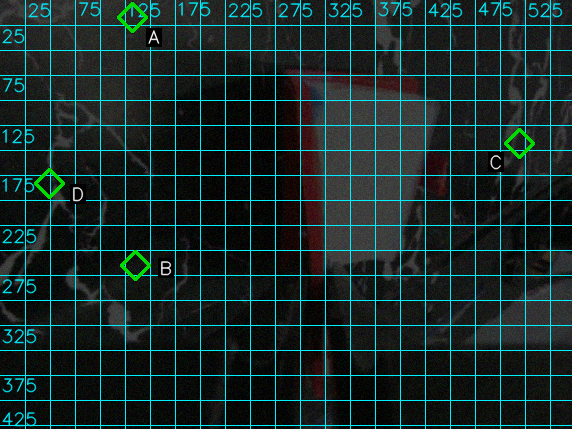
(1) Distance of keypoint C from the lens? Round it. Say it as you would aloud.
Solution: Thirty-four centimetres
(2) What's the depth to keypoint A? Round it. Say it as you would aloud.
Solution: Fourteen centimetres
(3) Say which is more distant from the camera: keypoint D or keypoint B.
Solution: Keypoint B
